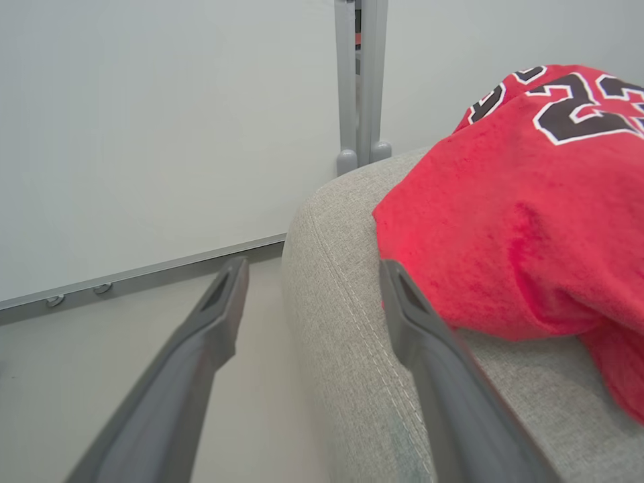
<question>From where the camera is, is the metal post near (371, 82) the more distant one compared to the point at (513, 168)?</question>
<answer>yes</answer>
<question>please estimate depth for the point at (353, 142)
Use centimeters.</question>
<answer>60.3</answer>
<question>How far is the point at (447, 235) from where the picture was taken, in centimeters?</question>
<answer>18.2</answer>
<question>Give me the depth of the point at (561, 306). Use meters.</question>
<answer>0.135</answer>
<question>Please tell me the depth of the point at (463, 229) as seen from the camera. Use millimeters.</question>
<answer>174</answer>
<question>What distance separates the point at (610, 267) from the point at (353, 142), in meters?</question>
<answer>0.517</answer>
